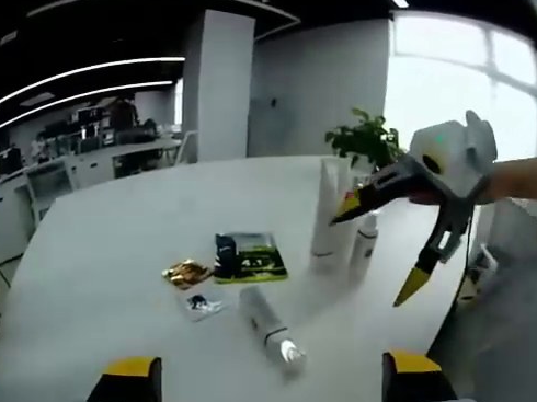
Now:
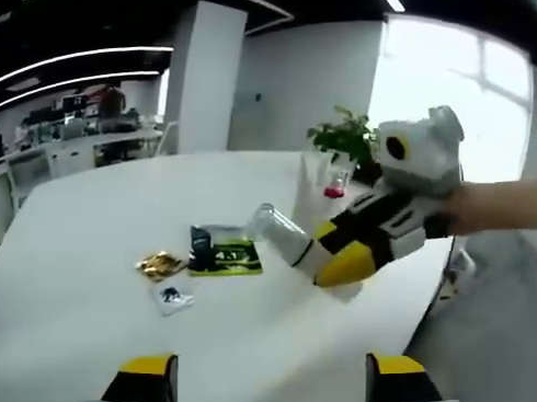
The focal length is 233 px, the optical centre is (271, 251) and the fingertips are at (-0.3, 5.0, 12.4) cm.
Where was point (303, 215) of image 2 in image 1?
[325, 220]
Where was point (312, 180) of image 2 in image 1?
[334, 185]
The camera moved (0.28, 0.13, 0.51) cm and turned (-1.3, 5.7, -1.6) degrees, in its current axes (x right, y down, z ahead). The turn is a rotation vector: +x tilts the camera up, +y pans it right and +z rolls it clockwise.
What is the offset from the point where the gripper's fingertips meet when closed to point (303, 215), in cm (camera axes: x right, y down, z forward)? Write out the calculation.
Same point in image 1: (325, 220)
Lens distortion: small
With the camera's turn undone = (325, 220) rotated by (1.3, -5.7, 1.6) degrees = (302, 216)
Shift in x = 302 − 303 = -1 px, too small to triangulate
Estimated depth ≈ 34.1 cm
Right of the camera = (x − centre x) × depth ÷ focal length = (303 − 271) × 34.1 ÷ 233 = 4.7 cm
Down from the camera = (y − centre y) × depth ÷ focal length = (215 − 251) × 34.1 ÷ 233 = -5.3 cm
From the fingertips = (right, down, depth) − fingertips = (4.7, -5.3, 34.1) − (-0.3, 5.0, 12.4) = (5.0, -10.3, 21.7) cm
Between the fingers? no
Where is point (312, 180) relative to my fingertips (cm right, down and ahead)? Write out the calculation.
Same point in image 1: (334, 185)
Lens distortion: small
With the camera's turn undone = (334, 185) rotated by (1.3, -5.7, 1.6) degrees = (312, 182)
Shift in y = 182 − 180 = 2 px, too small to triangulate
Estimated depth ≈ 31.3 cm
Right of the camera ≈ 5.8 cm
Down from the camera ≈ -10.0 cm
From the fingertips = (right, down, depth) − fingertips = (5.8, -10.0, 31.3) − (-0.3, 5.0, 12.4) = (6.1, -15.0, 18.9) cm
Between the fingers? no
